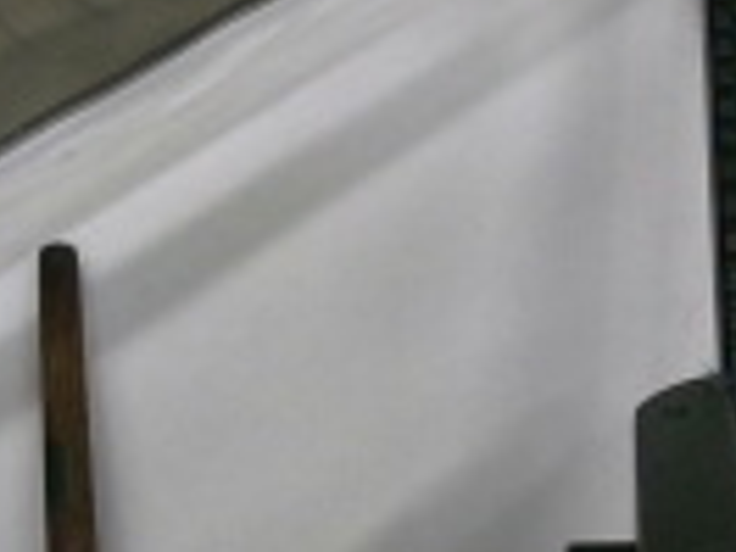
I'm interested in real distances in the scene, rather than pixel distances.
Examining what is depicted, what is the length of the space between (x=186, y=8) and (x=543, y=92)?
1.88 inches

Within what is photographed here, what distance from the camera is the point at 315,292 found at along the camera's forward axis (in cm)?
15.8

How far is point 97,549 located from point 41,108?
57 millimetres

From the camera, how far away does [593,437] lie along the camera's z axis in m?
0.15

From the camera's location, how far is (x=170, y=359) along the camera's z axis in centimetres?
15.4

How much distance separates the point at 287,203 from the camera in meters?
0.17

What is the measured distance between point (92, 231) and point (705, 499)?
101mm

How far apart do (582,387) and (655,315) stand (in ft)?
0.05

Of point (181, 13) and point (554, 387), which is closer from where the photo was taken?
point (554, 387)

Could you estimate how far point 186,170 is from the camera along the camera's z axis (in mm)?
168

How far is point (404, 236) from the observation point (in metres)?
0.16

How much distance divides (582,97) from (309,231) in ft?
0.14

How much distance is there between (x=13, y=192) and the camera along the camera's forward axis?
6.57 inches

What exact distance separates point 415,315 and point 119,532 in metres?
0.04

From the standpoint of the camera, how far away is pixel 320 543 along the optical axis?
14.2 cm

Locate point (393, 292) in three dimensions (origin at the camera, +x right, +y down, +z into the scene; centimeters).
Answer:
(0.4, 0.2, 15.8)

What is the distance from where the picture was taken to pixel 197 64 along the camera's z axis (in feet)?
0.58

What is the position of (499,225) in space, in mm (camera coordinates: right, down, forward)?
(18, -7, 162)

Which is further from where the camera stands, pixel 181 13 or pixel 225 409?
pixel 181 13

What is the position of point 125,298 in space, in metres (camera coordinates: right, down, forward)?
(-0.028, 0.003, 0.159)
